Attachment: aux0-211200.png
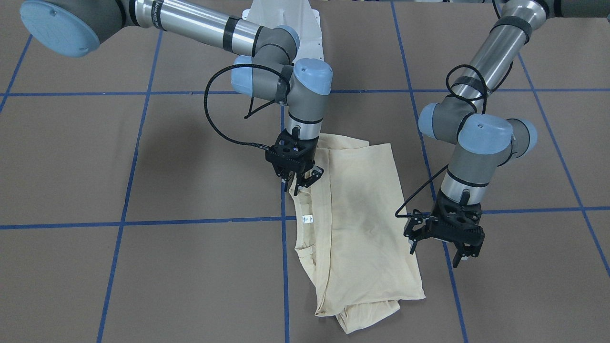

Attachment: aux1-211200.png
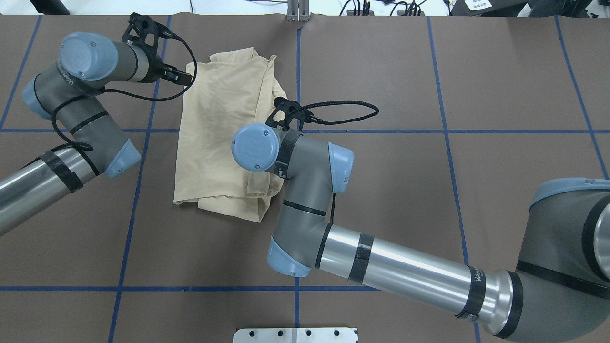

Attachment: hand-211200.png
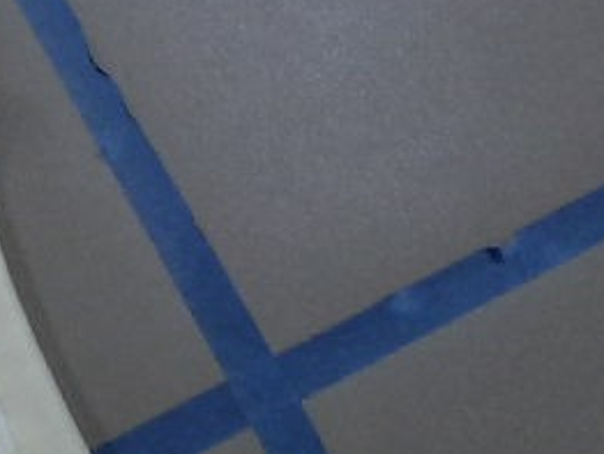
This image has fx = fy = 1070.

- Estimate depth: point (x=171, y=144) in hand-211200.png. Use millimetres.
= 221
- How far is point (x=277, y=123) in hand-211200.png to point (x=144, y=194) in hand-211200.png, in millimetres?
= 32
